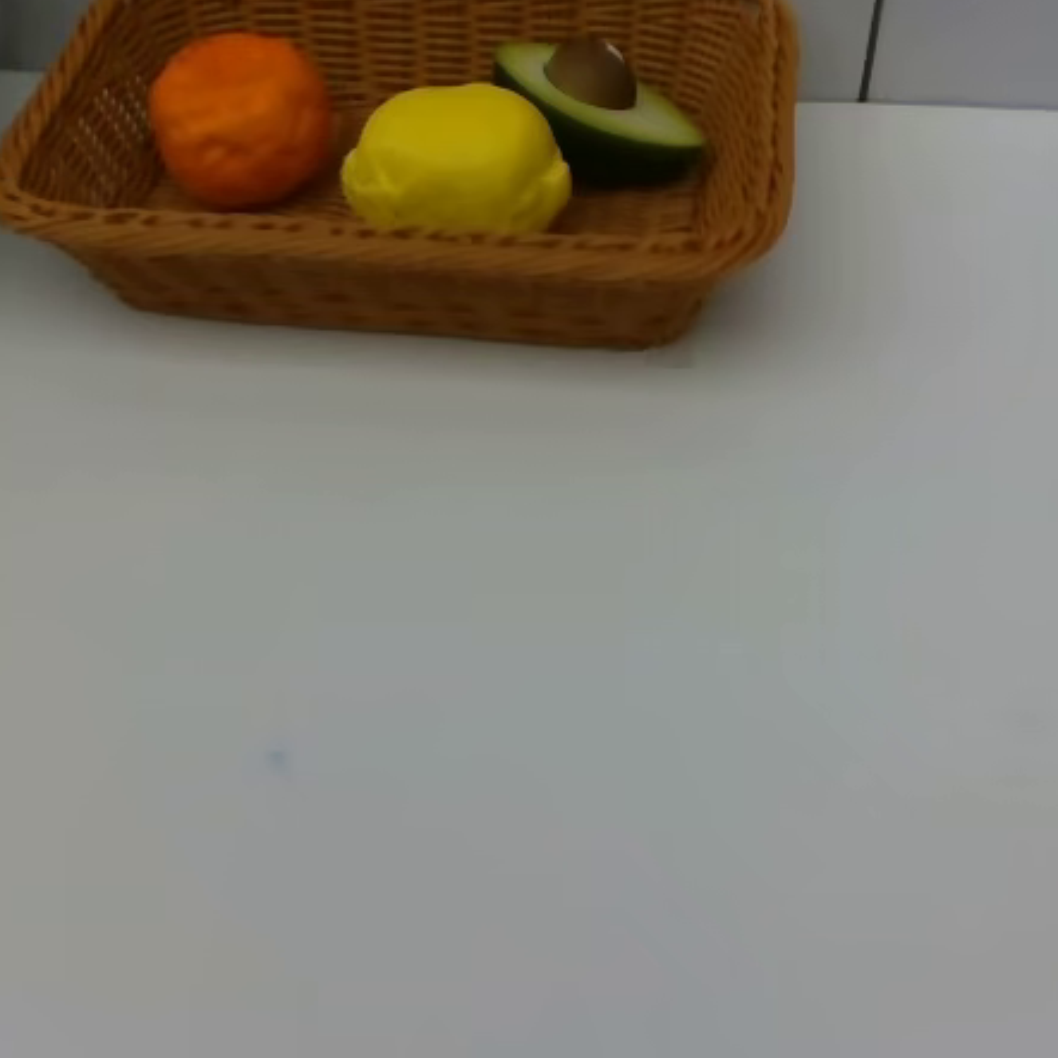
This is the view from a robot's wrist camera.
A grasp on the orange at (240, 111) requires a jaw opening of about 0.070 metres.
The tan basket at (628, 266) and the lemon at (463, 159) sit about 0.084 metres from each other.
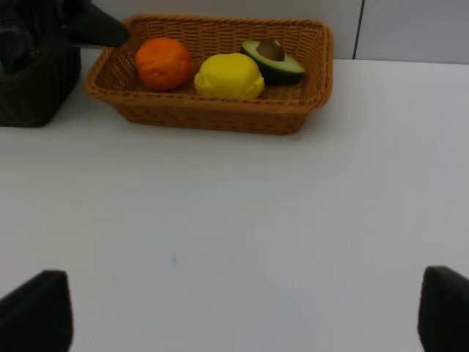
The tan basket at (281, 110) and the lemon at (227, 75) sit about 0.088 metres from each other.
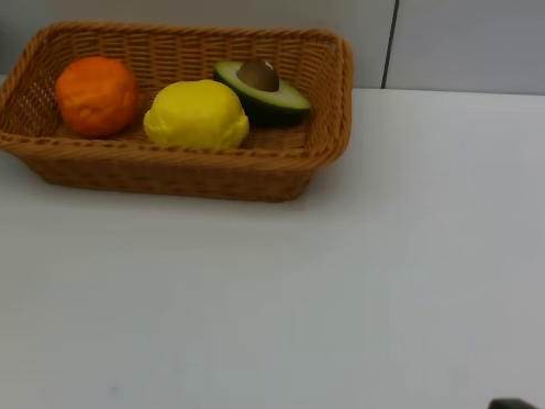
The tan basket at (275, 164) and the orange at (97, 92) sit about 0.177 metres from each other.
